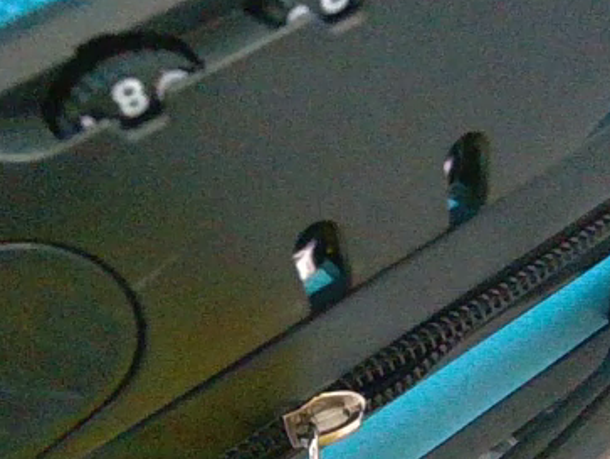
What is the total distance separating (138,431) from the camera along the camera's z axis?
65mm

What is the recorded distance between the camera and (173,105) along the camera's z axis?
0.158 feet

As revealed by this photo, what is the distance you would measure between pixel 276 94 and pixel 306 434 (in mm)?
43

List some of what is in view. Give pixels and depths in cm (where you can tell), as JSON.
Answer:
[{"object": "black combination lock", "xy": [190, 216], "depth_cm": 5.3}, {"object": "black zipper band", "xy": [558, 273]}]

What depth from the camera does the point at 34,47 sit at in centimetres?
4.6

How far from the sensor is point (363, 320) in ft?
0.249

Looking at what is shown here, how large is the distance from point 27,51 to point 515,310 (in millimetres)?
71

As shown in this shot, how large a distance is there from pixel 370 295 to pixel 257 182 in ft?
0.080

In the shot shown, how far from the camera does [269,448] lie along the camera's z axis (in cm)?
7.8

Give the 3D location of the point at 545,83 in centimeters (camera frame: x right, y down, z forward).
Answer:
(2.4, -1.4, 6.7)

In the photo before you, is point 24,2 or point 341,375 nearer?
point 24,2

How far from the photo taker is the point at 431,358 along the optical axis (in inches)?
3.27

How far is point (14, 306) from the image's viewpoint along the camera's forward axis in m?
0.049

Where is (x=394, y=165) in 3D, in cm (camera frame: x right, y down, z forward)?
(0.8, -0.6, 6.3)

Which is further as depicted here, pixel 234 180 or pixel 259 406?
pixel 259 406

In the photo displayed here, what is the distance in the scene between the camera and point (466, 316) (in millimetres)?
84
